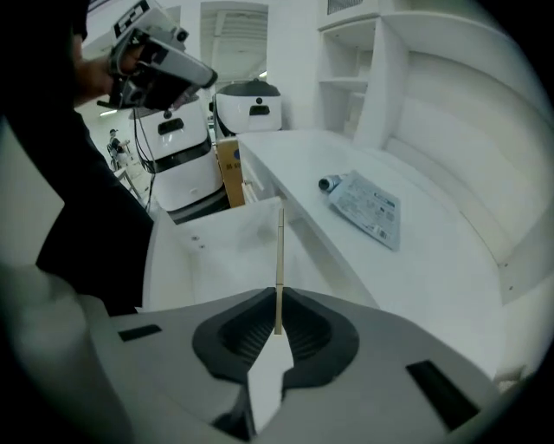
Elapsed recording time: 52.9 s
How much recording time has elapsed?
52.9 seconds
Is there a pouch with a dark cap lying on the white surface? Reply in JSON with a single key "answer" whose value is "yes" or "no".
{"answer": "yes"}
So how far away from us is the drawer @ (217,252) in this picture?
26.2 cm
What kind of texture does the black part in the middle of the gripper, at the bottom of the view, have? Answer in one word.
Ridged
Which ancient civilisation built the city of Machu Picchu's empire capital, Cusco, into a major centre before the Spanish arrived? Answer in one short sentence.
The Inca built Cusco into the capital of their empire.
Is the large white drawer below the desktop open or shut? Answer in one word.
Open
